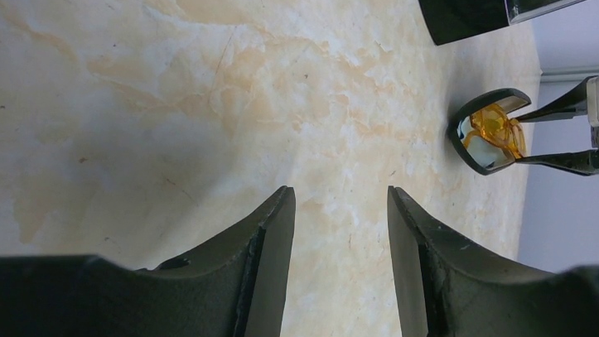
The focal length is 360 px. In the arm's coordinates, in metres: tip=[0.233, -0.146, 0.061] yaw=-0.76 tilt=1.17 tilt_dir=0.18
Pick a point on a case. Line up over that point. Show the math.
Case: at (472, 154)
Going straight down, the gripper lands at: (260, 186)
Gap right in the image ~ 0.258 m
Gap up in the image ~ 0.008 m
Image right, in the arm's axes = (cos(yaw), sin(yaw)) = (cos(-0.76), sin(-0.76)) = (0.725, -0.689)
Image up, in the arm's axes = (-sin(yaw), cos(yaw)) = (0.689, 0.725)
Move = gap right * image right + gap up * image up = 0.258 * (0.725, -0.689) + 0.008 * (0.689, 0.725) = (0.193, -0.172) m
Target = tip + move = (0.233, -0.146) + (0.193, -0.172) = (0.426, -0.318) m
Length of the move = sqrt(0.193**2 + (-0.172)**2) = 0.259 m
Lined up before moving (within 0.02 m)? 0.259 >= 0.02, so no
